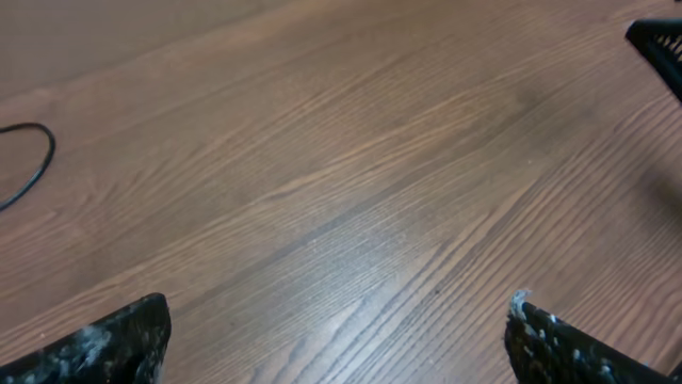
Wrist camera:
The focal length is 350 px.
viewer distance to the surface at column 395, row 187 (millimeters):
416
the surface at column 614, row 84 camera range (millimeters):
515
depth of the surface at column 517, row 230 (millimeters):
381
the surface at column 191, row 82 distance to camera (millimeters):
527
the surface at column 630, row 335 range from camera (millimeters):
320
